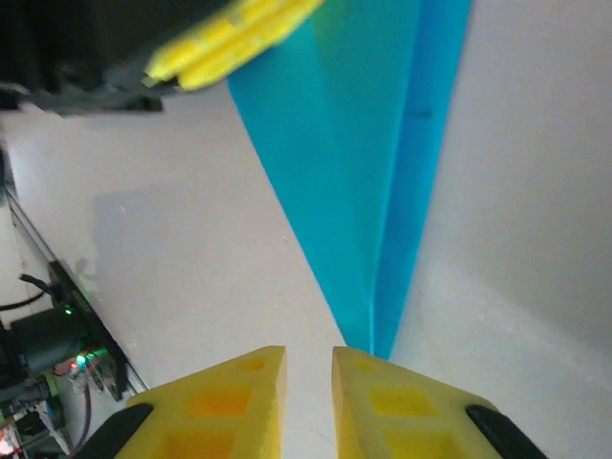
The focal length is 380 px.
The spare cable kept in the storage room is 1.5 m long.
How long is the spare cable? 1.5 m
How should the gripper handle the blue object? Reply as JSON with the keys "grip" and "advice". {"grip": "gentle pinch", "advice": "Line the fingers up on either side of an edge, close slowly and avoid bending it."}
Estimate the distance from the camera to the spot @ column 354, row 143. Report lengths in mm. 124 mm
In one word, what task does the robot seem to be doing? Grasping
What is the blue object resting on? The blue object appears to be resting on a pale, smooth surface.
